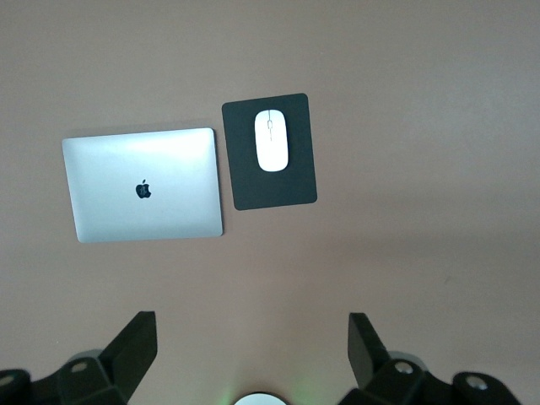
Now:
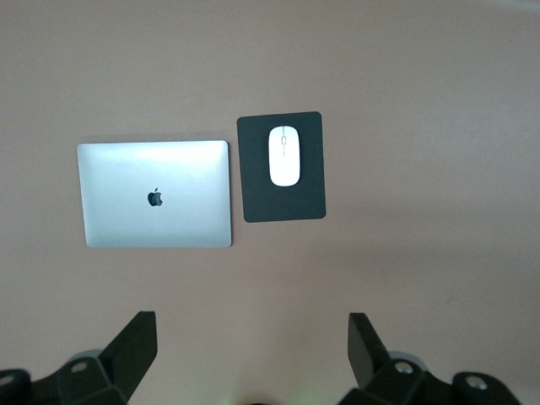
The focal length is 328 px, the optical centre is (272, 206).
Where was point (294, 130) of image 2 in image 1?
[280, 113]
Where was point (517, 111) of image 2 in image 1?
[510, 82]
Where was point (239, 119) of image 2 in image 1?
[224, 105]
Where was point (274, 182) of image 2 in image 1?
[263, 168]
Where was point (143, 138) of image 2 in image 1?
[128, 130]
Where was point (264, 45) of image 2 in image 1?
[245, 27]
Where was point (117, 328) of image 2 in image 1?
[114, 323]
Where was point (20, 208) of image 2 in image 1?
[9, 207]
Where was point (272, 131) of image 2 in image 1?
[257, 115]
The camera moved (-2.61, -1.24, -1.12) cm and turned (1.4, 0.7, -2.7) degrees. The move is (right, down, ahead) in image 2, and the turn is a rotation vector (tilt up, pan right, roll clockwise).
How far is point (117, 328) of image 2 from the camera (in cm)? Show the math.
Match in image 1: (114, 323)
Lens distortion: small
Without the rotation = (114, 323) rotated by (-1.4, -0.7, 2.7) degrees = (102, 325)
Parallax in x = 102 − 117 = -15 px
Pixels from centre = 102 − 272 = -170 px
Depth = (focal length × move right − pixels from centre × move ahead) / parallax = (328 × (-2.61) − (-170) × (-1.12)) / (-15) = (-856.08 − 190.4) / (-15) = -1046.48 / (-15) = 69.8 cm
